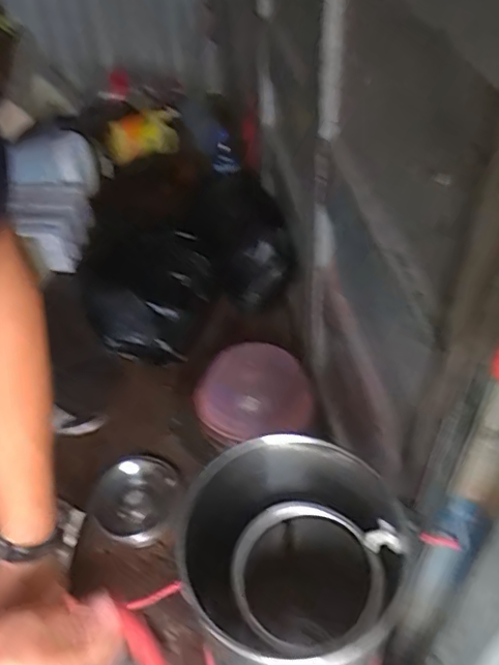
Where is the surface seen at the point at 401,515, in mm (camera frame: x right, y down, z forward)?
(171, 206, 668)

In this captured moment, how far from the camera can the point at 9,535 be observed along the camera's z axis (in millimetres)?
503

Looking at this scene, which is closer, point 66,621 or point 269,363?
point 66,621

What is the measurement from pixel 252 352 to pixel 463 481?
951 millimetres

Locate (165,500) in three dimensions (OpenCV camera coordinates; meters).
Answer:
(-0.201, 0.398, 1.402)

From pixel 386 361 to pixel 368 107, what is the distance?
405mm

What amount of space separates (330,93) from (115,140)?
1544 mm

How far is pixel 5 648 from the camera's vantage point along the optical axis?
420mm

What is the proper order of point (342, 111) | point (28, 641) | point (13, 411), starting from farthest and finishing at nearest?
1. point (342, 111)
2. point (13, 411)
3. point (28, 641)

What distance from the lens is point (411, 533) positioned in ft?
2.17

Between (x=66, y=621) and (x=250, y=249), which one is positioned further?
(x=250, y=249)

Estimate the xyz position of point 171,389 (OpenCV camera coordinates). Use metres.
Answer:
(-0.217, 0.157, 1.625)

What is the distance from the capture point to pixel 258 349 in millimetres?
1615

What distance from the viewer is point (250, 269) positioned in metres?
1.64

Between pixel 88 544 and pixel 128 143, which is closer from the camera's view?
pixel 88 544

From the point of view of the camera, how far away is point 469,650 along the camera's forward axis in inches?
31.69

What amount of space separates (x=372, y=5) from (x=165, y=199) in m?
1.28

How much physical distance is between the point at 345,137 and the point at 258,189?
0.89 metres

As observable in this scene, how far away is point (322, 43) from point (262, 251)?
2.261ft

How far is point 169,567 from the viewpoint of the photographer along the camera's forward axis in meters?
1.32

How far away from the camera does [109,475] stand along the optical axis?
1.45 metres

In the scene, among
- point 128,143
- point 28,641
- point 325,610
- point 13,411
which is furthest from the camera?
point 128,143

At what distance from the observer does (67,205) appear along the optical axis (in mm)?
2090
